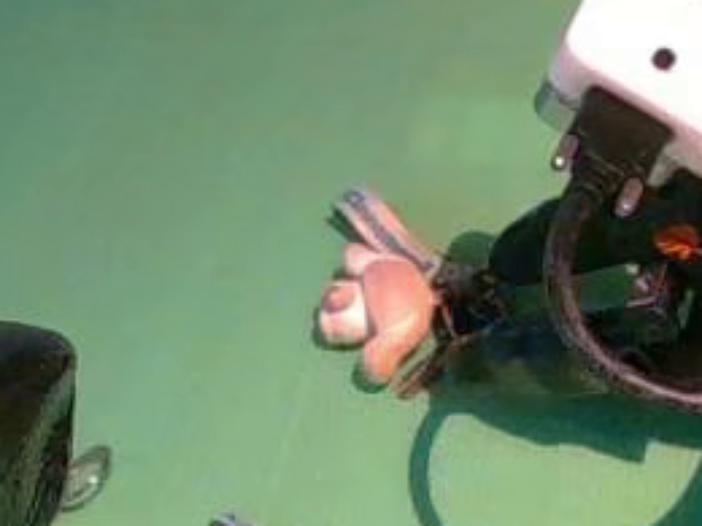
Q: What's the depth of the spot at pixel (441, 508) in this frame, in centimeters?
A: 32.3 centimeters.
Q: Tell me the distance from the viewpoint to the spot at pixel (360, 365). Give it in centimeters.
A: 35.8 centimeters.
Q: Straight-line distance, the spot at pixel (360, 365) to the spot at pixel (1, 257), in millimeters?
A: 138 millimeters.
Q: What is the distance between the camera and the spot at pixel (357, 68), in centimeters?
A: 46.8 centimeters.
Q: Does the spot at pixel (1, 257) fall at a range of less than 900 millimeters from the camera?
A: Yes.
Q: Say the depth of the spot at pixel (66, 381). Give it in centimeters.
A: 9.9 centimeters.
